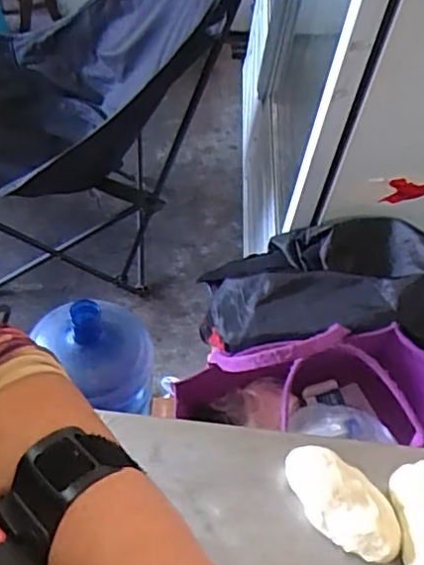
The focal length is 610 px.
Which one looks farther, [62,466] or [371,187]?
[371,187]

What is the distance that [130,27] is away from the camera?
1.40m

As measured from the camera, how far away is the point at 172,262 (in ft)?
5.70

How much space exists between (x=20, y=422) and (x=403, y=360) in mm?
613

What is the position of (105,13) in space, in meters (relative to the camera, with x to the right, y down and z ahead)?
(-0.253, -0.634, 1.422)

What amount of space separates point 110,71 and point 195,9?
277 mm

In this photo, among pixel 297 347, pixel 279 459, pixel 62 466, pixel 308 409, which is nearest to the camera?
pixel 62 466

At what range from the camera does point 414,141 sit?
3.006 feet

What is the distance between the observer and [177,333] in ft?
5.08

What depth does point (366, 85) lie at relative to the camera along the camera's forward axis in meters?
0.86

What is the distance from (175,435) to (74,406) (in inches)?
9.30

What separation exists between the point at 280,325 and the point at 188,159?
45.65 inches

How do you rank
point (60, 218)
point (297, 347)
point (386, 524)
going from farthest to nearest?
point (60, 218) → point (297, 347) → point (386, 524)

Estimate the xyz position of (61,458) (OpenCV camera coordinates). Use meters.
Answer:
(-0.065, 0.077, 0.256)

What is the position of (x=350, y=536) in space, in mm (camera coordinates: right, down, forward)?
(105, 197, 480)

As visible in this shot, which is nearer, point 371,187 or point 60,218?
point 371,187

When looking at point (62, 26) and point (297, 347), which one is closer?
point (297, 347)

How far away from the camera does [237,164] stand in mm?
2040

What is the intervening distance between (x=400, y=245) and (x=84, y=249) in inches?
36.71

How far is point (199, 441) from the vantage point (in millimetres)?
532

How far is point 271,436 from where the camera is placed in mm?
544

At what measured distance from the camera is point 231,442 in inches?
21.10

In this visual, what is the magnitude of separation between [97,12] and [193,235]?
0.67 meters
